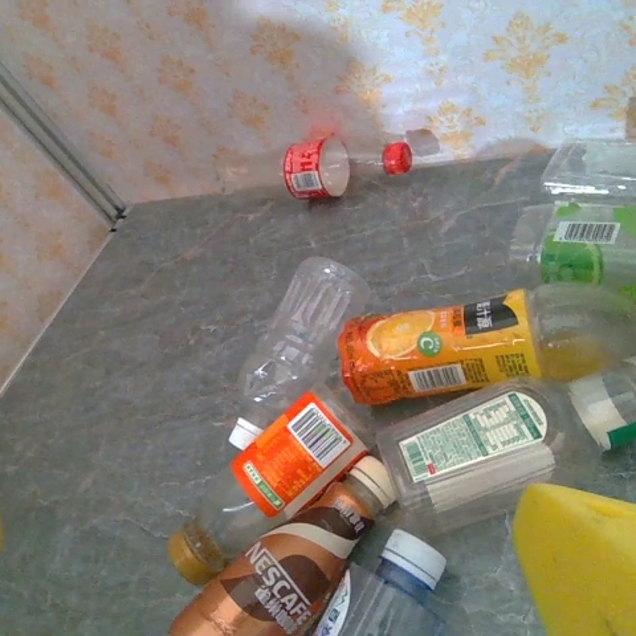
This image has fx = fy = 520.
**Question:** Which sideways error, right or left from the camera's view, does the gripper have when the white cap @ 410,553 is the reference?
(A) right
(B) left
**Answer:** B

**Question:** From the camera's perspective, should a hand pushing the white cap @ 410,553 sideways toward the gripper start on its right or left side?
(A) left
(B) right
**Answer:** B

